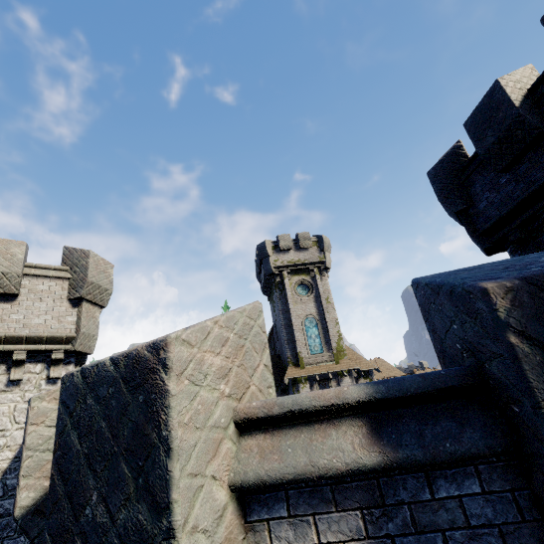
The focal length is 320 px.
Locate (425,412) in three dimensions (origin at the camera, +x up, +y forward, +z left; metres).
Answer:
(-0.94, 2.13, -1.01)

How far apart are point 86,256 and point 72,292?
142cm

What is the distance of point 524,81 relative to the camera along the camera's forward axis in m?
8.00

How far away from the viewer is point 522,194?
8180 millimetres

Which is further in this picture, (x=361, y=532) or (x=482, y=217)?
(x=482, y=217)

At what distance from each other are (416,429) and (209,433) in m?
1.33

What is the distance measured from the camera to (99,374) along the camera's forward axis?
91.7 inches

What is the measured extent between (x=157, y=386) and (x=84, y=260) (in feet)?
36.8

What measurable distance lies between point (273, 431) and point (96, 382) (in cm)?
136

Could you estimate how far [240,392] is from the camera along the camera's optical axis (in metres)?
2.44

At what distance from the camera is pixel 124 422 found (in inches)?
80.3

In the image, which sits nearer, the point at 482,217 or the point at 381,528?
the point at 381,528

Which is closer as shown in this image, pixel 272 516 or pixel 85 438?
pixel 272 516

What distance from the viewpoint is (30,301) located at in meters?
10.2

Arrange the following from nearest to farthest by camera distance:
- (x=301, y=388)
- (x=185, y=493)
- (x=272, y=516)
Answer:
(x=185, y=493), (x=272, y=516), (x=301, y=388)

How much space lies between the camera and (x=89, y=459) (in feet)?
6.98

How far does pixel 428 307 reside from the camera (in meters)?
2.88

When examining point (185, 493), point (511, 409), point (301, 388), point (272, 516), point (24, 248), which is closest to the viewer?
point (185, 493)

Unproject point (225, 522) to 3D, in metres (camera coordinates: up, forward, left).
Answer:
(-1.52, 1.89, 0.29)

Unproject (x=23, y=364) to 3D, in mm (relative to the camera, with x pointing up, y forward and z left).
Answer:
(-2895, 9629, 7766)

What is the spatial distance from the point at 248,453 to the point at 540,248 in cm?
956

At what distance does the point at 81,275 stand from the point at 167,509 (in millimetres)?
11330

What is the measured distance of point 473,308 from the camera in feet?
6.82
